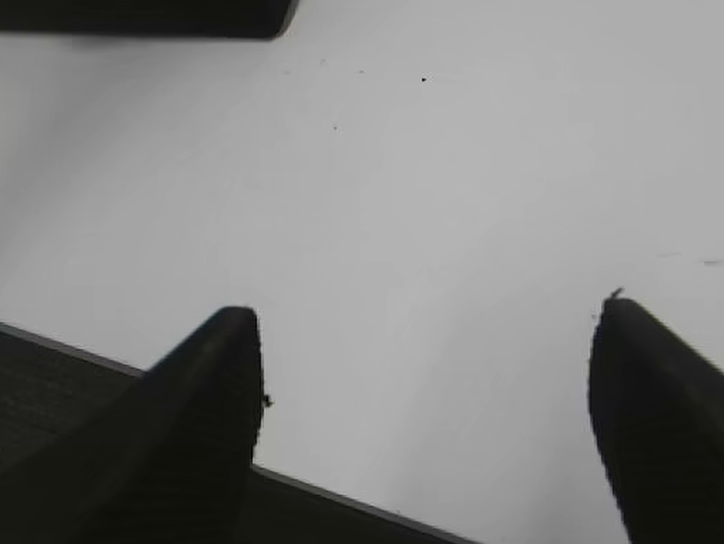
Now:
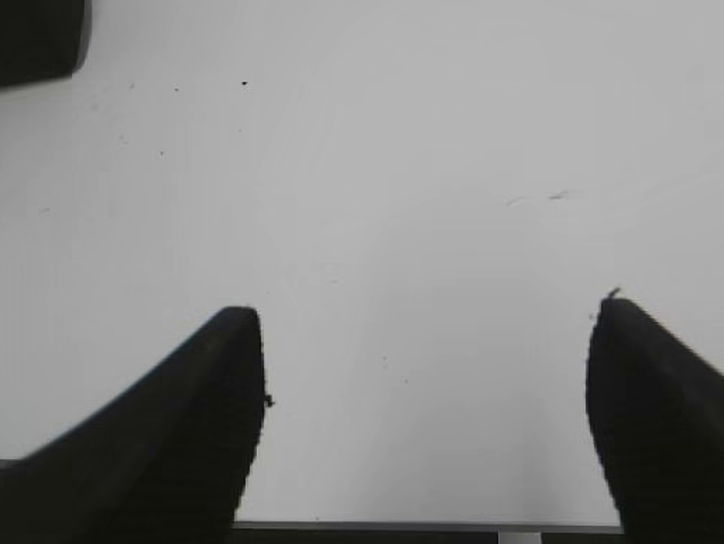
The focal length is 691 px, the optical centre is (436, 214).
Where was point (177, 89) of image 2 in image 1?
[362, 72]
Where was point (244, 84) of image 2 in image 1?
[423, 80]
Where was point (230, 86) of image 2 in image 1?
[409, 80]
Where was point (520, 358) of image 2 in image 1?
hidden
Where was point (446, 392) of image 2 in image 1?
[551, 430]
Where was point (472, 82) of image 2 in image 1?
[646, 127]
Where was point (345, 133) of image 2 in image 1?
[507, 149]
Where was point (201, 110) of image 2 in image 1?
[379, 97]
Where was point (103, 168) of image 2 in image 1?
[282, 131]
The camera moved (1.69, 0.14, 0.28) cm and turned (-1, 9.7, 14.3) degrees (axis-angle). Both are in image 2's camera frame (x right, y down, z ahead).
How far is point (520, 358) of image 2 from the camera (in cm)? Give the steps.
In image 1: hidden, so can't triangulate
Depth ~ 35.3 cm
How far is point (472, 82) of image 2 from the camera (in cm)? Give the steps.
In image 1: (646, 127)
Lens distortion: small
With the camera's turn undone = (646, 127) rotated by (1, -9.7, -14.3) degrees = (497, 84)
Shift in x = 497 - 472 = 25 px
Pixels from centre = 497 - 436 = 61 px
Depth = (focal length * move right - pixels from centre * move ahead) / shift = (691 * 1.69 - 61 * 0.28) / 25 = (1167.79 - 17.08) / 25 = 1150.71 / 25 = 46.0 cm
